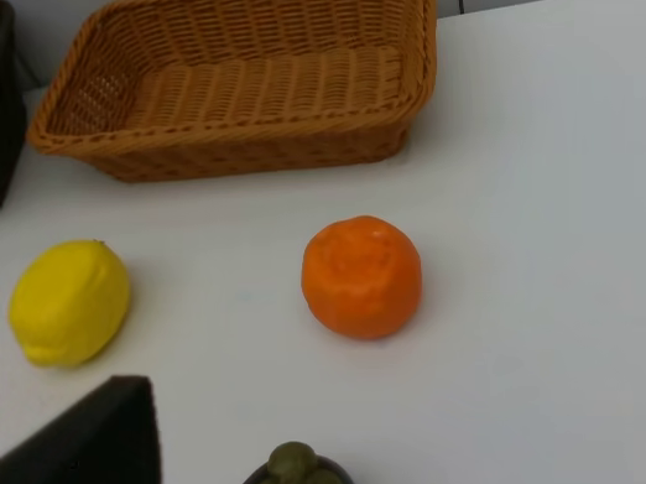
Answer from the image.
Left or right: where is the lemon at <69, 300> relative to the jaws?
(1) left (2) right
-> 1
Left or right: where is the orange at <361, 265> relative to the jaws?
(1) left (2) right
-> 1
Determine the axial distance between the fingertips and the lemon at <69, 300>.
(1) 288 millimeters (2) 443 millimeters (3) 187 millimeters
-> 1
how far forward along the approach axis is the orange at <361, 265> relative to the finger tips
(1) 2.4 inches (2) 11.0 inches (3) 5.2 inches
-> 2
